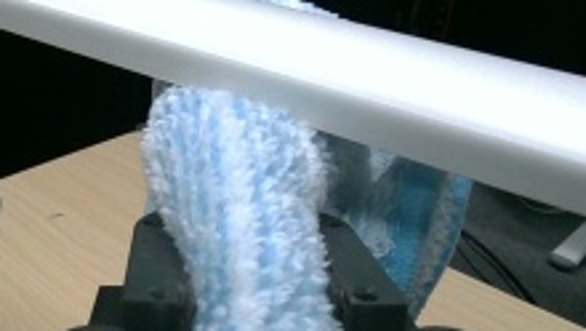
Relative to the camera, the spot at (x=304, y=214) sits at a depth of 3.4 inches.
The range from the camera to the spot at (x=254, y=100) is 3.6 inches.
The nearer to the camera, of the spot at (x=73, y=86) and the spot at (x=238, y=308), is the spot at (x=238, y=308).
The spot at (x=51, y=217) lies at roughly 22.3 inches from the camera.
